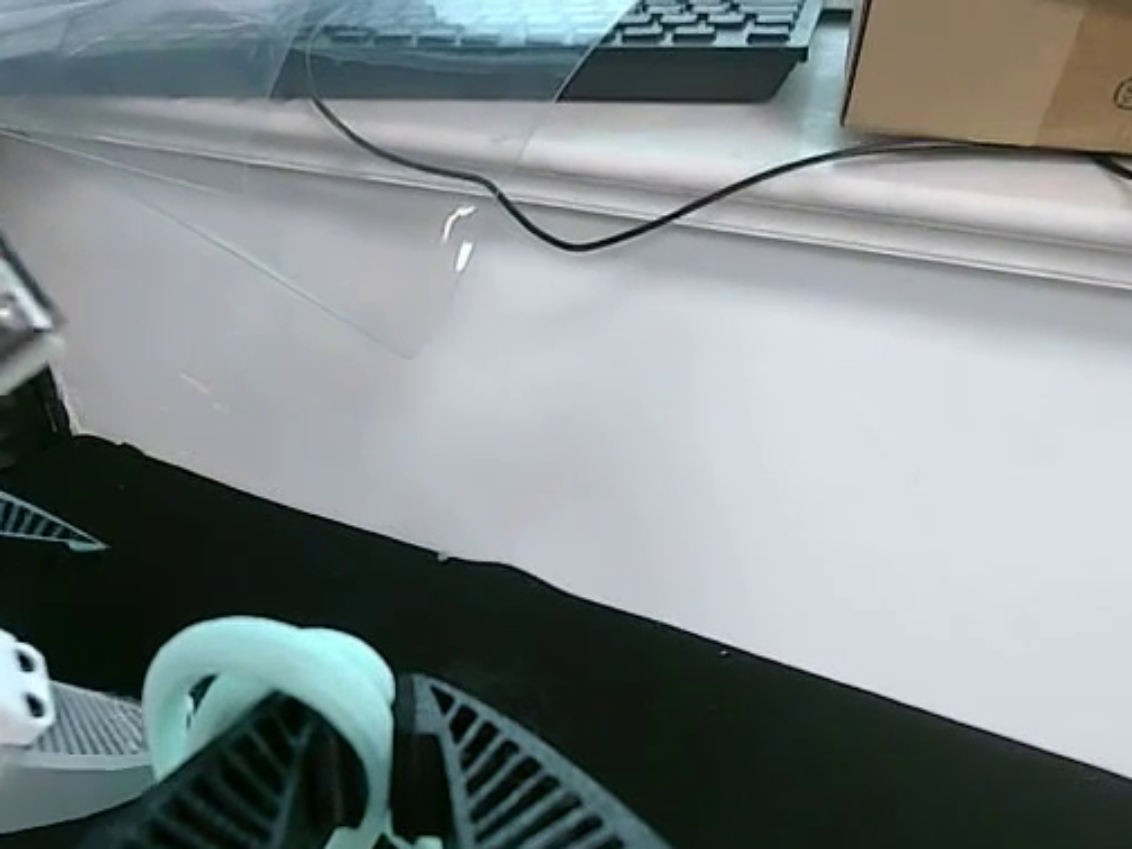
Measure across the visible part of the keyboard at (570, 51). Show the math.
Real span ≈ 20.1 cm
Endpoints: (315, 51), (807, 51)
Span in pixels = 807 − 315 = 492 px
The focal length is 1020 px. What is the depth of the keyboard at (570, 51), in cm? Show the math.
Distance from the camera = focal length × real span ÷ span in pixels = 1020 × 20.1 ÷ 492 = 41.7 cm
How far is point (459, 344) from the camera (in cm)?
52.5
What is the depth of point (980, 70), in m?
0.30
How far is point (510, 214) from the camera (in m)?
0.45
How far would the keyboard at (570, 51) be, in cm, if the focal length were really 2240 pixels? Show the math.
Distance from the camera = focal length × real span ÷ span in pixels = 2240 × 20.1 ÷ 492 = 91.5 cm
